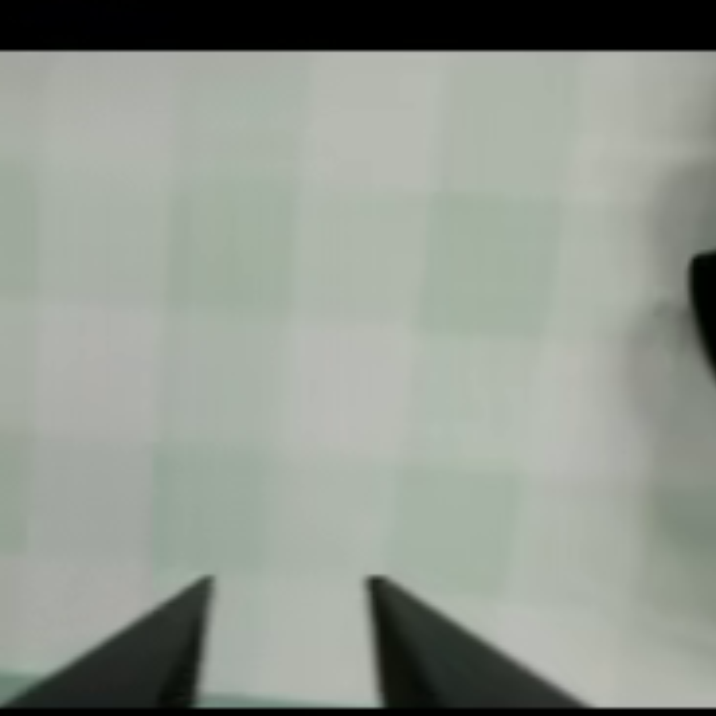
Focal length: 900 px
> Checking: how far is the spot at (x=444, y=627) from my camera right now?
Depth: 16.2 cm.
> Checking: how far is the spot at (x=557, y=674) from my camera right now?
Depth: 29.9 cm.
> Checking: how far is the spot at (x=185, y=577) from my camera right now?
Depth: 29.4 cm.
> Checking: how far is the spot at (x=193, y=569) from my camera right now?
Depth: 29.4 cm.
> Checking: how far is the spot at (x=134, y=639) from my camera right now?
Depth: 15.0 cm.
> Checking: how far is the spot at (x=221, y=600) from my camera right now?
Depth: 29.4 cm.
